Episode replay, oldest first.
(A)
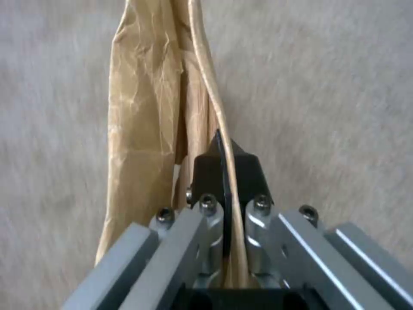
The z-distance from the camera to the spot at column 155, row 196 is 13.5 cm.
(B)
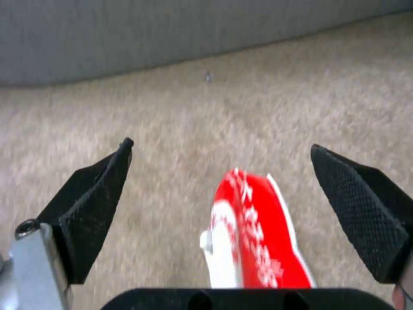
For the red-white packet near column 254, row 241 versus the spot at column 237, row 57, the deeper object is the spot at column 237, row 57.
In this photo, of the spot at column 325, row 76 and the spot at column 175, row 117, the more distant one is the spot at column 325, row 76.
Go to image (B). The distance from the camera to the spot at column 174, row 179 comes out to 23.4 cm.
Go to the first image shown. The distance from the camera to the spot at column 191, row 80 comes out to 15.6 cm.
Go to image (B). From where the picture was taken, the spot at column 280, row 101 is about 30.0 cm away.
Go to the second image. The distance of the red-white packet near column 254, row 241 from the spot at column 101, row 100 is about 25.8 cm.
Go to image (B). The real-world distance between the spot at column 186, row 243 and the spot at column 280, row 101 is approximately 20.0 cm.
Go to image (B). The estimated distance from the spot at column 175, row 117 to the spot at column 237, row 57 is 13.9 cm.
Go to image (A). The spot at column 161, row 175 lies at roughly 13.8 cm from the camera.
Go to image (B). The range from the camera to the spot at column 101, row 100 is 29.0 cm.
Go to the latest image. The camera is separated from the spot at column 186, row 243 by 20.2 cm.
